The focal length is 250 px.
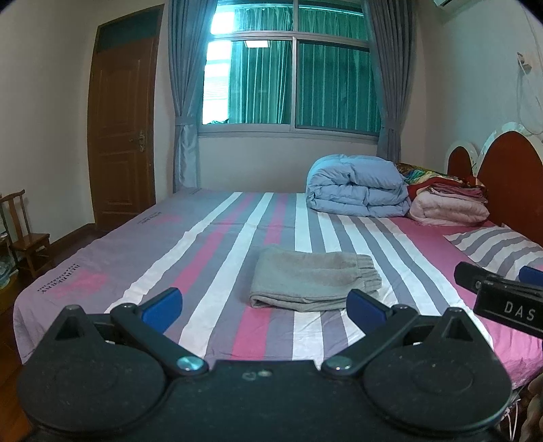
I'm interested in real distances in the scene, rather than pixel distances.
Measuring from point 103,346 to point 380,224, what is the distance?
1156 millimetres

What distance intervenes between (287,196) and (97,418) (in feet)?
5.068

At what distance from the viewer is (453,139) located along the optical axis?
146.1cm

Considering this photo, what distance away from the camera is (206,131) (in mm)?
2061

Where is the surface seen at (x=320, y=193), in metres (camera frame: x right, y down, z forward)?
(0.261, -0.185, 1.226)

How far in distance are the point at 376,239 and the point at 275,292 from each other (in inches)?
21.17

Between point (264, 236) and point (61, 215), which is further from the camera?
point (61, 215)

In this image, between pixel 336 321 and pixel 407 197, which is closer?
pixel 336 321

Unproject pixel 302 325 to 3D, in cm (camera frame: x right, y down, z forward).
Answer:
(6.7, 17.7, 45.2)

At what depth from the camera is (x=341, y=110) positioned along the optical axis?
6.447 feet

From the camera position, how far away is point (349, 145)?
6.530ft

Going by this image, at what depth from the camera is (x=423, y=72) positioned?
1.686 m

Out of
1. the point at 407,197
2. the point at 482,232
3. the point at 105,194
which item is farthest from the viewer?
the point at 105,194

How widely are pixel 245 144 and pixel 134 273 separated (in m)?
1.686

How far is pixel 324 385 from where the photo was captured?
0.172 ft

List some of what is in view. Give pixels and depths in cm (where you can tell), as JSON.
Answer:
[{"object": "striped bed sheet", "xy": [210, 245], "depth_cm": 80.8}, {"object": "wooden chair", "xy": [32, 242]}, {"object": "folded blue duvet", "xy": [356, 186], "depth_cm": 120.1}, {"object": "grey pants", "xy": [314, 280], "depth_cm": 60.7}, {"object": "red headboard", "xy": [509, 180]}]

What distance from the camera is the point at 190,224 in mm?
995

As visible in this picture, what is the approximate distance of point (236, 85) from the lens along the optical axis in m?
1.987
